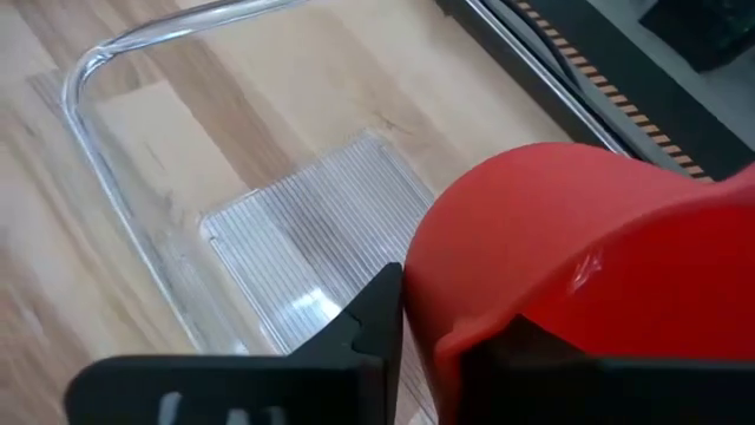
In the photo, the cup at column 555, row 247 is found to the right of the gripper.
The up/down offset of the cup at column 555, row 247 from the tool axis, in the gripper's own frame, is 0.024 m up.
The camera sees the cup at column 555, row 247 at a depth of 0.073 m.
